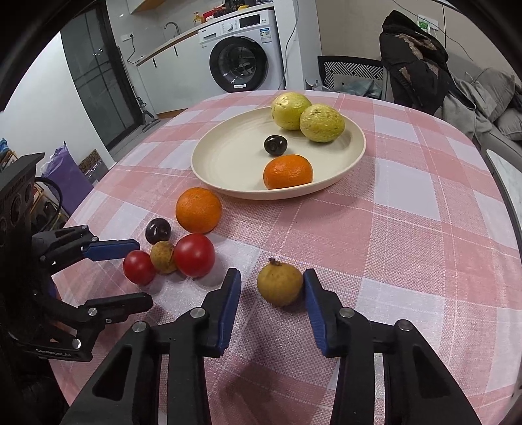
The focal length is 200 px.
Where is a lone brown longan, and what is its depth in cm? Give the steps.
Position in the image: (279, 285)
Endpoints: (260, 270), (298, 296)
Size in the image = sqrt((298 - 260)**2 + (296 - 270)**2) = 46 px
True size ~ 2.7 cm
Depth = focal length * true size / size in the image = 200 * 2.7 / 46 = 11.7 cm
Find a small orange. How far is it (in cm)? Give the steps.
Position in the image: (287, 172)
Endpoints: (263, 175), (312, 167)
Size in the image = sqrt((312 - 263)**2 + (175 - 167)**2) = 50 px
True size ~ 4.1 cm
Depth = focal length * true size / size in the image = 200 * 4.1 / 50 = 16.4 cm
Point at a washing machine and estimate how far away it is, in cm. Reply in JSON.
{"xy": [245, 55], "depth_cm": 115.0}
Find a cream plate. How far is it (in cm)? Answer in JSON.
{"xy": [225, 163], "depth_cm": 22.6}
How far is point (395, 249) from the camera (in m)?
0.132
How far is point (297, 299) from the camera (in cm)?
12.3
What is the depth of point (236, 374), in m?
0.098
